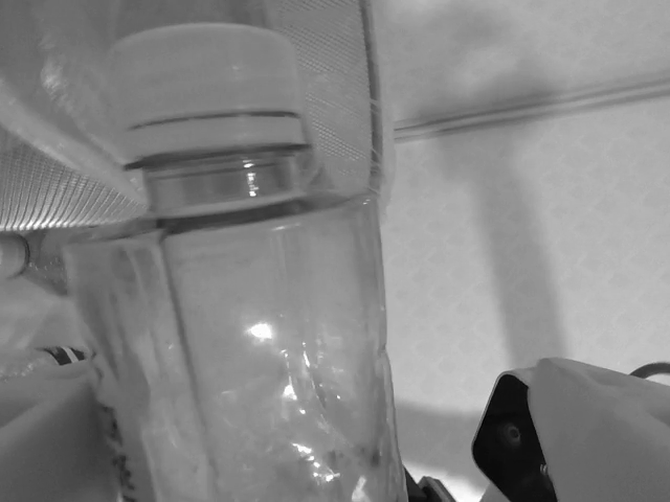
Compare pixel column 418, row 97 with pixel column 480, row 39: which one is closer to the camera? pixel column 480, row 39
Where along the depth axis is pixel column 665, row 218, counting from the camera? 68.8 cm
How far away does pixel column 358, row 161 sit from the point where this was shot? 30.1 cm
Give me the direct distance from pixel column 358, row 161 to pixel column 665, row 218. 67.0 cm
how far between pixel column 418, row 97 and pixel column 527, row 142 23.1 cm
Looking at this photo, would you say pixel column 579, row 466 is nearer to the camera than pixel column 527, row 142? yes
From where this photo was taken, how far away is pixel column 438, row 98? 78.5 cm
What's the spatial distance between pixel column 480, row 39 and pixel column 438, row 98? 15.5 cm
